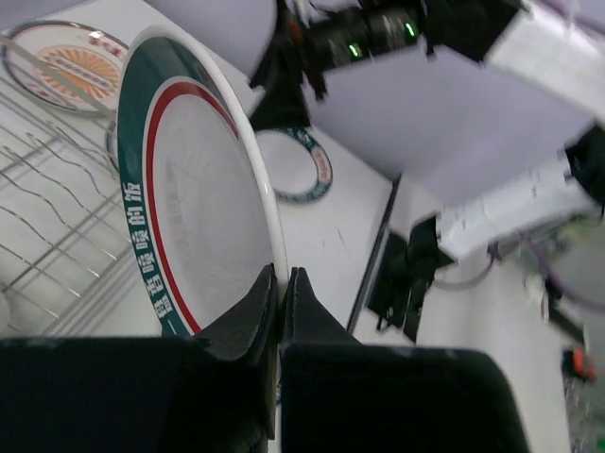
distance camera to pixel x=387, y=40: 371 millimetres
distance camera to pixel x=108, y=137: 552 millimetres
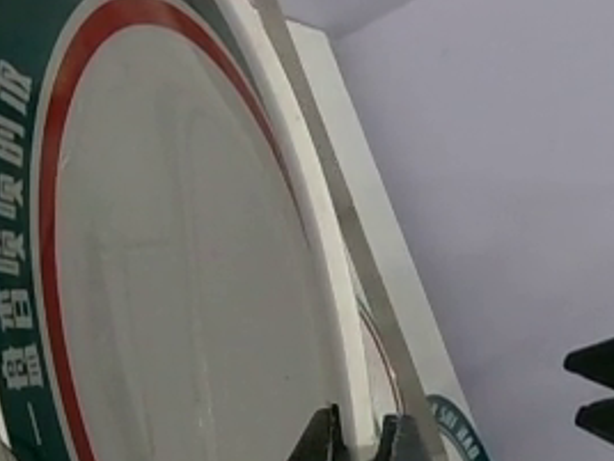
distance camera to pixel x=106, y=276: 214 millimetres
distance camera to pixel x=184, y=228: 189 millimetres
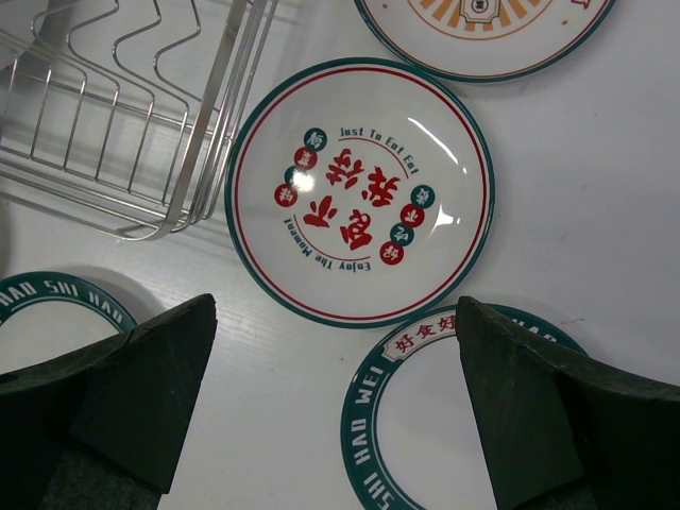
distance camera to pixel x=463, y=249: 309 millimetres
distance camera to pixel x=562, y=285: 316 millimetres
